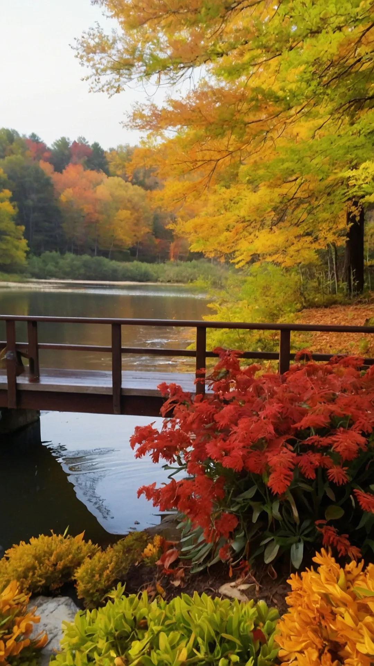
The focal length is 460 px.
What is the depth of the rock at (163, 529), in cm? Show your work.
Opposite edges: (145, 530), (180, 530)
Actual span: about 24.4 cm
Span in the image = 180 - 145 = 35 px
Distance from the camera = focal length * actual span / span in the image = 460 * 24.4 / 35 = 320.7 cm
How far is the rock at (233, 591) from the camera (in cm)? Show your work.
Opposite edges: (220, 586), (250, 588)
Actual span: about 14.0 cm
Span in the image = sqrt((250 - 220)^2 + (588 - 586)^2) = 30 px
Distance from the camera = focal length * actual span / span in the image = 460 * 14.0 / 30 = 214.7 cm
